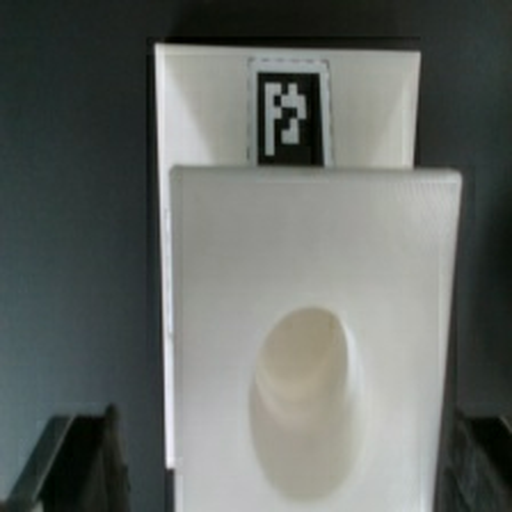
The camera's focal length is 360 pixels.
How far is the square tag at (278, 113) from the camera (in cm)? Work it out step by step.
True span ~ 2.7 cm
Endpoints: (250, 113), (330, 113)
Apparent span = 330 - 250 = 80 px
Depth = focal length * true span / apparent span = 360 * 2.7 / 80 = 12.2 cm
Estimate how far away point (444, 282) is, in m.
0.074
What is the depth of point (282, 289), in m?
0.073
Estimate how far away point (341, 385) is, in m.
0.088
